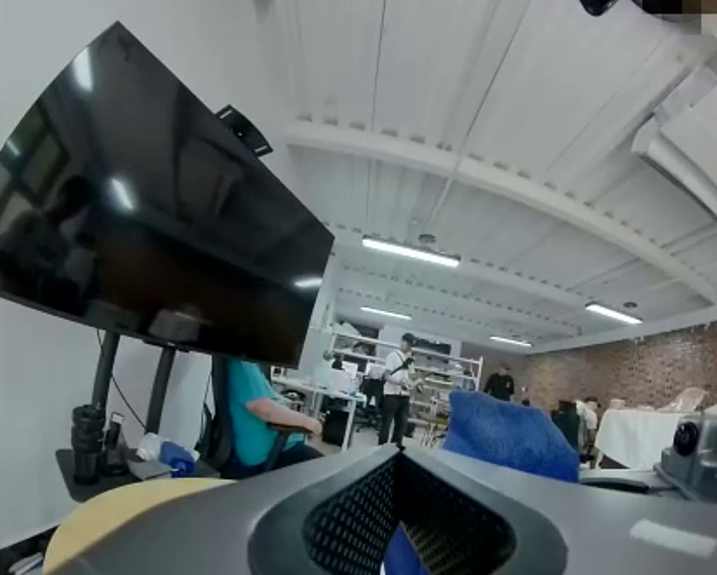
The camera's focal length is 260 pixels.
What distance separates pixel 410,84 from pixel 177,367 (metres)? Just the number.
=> 2.3
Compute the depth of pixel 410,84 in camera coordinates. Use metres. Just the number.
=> 1.6
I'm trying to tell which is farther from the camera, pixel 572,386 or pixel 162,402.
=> pixel 572,386
